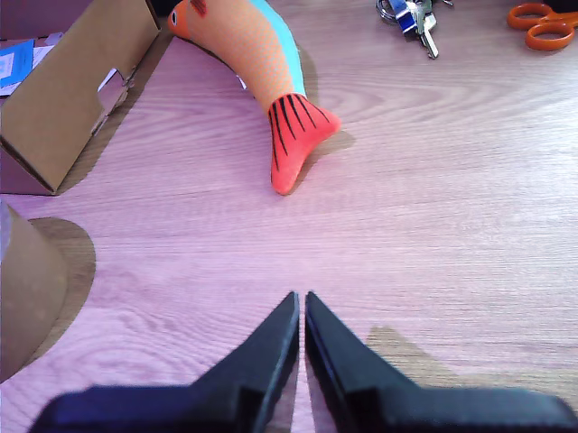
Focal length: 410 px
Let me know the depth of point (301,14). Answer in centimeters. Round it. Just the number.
35
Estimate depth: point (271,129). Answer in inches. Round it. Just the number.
10
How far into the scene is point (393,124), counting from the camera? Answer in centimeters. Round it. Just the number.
27
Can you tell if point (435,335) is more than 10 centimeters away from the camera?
yes
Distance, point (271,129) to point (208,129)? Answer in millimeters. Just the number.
56
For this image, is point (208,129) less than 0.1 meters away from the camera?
no
